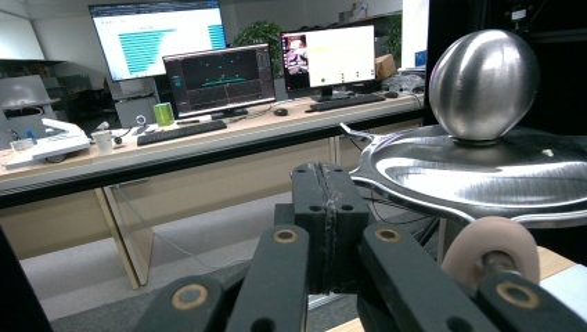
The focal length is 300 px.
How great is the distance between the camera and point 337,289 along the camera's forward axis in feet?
0.279

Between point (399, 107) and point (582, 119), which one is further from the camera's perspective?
point (399, 107)

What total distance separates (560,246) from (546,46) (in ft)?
2.559

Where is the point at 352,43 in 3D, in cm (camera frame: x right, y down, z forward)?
(37.6, -77.9, 189.8)

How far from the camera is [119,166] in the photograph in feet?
3.179

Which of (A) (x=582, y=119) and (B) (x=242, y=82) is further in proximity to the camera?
(B) (x=242, y=82)

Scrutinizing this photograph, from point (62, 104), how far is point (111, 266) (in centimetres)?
385.1

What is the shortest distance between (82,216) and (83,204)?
2.57 inches

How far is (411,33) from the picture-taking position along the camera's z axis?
234.1 centimetres

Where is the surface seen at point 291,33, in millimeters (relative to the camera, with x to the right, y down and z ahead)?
(-10, -791, 1787)

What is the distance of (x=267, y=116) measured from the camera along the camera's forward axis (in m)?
1.696

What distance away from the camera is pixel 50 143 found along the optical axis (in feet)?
4.795

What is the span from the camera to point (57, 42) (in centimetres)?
425.0

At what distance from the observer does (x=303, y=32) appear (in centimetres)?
180.1

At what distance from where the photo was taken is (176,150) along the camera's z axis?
1.078m

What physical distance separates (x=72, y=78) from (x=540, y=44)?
541.6 cm

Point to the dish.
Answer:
[478, 172]

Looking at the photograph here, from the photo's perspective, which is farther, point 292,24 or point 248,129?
point 292,24
